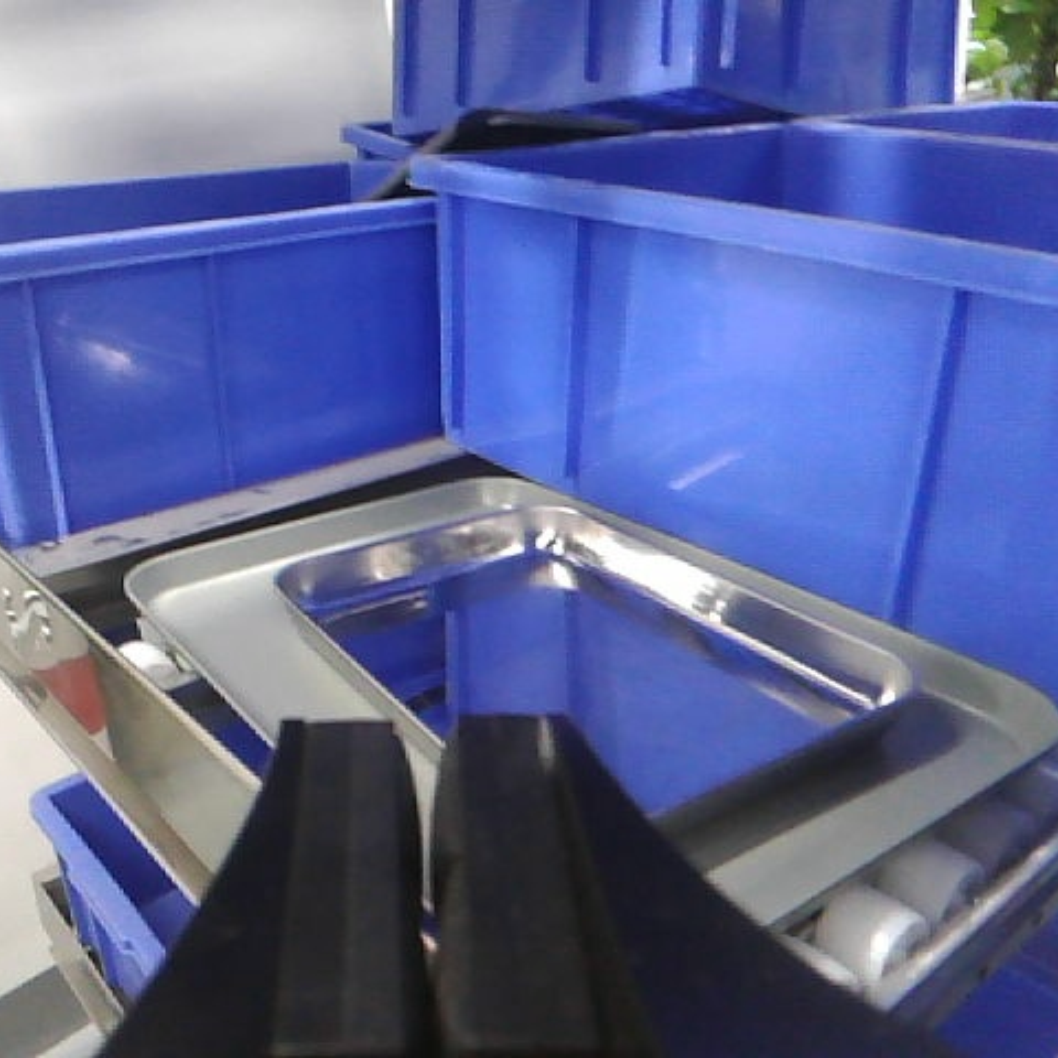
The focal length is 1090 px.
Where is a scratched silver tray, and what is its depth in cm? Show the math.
Pixel: (662, 655)
Endpoints: (221, 542), (943, 813)
Size in the image = sqrt((943 - 221)**2 + (813 - 542)**2) = 771 px
Real size ~ 33.6 cm
Depth = focal length * real size / size in the image = 1090 * 33.6 / 771 = 47.5 cm
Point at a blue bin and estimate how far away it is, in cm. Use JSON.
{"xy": [100, 353], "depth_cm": 59.6}
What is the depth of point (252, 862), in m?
0.090
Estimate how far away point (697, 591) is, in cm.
50.4
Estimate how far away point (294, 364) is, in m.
0.664
